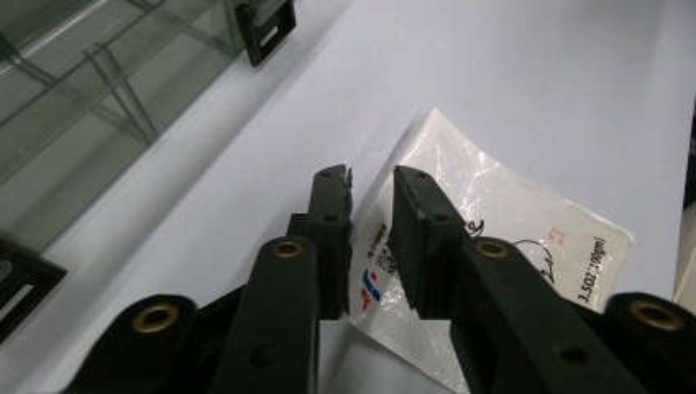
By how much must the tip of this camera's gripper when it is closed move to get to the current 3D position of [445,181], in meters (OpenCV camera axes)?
(0.025, -0.008, 0.016)

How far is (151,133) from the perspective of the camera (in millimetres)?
118

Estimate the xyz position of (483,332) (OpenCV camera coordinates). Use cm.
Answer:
(2.5, 2.5, 6.6)

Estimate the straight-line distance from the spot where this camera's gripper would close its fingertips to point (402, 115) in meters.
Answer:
0.048

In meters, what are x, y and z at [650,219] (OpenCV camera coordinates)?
(0.119, 0.009, 0.139)

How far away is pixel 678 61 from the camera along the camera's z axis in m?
0.181

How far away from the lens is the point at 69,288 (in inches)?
3.97

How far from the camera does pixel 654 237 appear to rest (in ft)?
0.446

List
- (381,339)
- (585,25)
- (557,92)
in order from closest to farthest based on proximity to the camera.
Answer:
(381,339), (557,92), (585,25)

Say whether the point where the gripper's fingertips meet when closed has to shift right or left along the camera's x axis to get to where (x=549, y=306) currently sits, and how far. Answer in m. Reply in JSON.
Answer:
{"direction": "right", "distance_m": 0.023}

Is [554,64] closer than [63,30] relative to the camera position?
No

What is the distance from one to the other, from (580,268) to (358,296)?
8.0cm

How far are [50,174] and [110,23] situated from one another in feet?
0.269

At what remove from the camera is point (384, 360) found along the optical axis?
10.5cm

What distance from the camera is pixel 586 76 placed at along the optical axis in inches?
6.59

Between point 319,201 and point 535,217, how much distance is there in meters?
0.087

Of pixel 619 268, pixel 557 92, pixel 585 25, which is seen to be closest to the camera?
pixel 619 268

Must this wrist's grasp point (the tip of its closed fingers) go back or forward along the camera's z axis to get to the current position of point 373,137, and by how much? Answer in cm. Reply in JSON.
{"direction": "forward", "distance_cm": 2.5}

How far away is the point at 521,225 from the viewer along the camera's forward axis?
0.413 feet

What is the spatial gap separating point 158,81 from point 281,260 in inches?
3.04

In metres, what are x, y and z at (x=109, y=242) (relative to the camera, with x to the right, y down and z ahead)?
(-0.073, 0.014, 0.108)

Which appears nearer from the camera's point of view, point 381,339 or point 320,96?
point 381,339

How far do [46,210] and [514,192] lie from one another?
149mm

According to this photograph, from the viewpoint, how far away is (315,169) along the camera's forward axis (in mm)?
127

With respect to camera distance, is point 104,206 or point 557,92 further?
point 557,92

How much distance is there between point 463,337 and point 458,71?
0.122 metres

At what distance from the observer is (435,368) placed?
106 millimetres
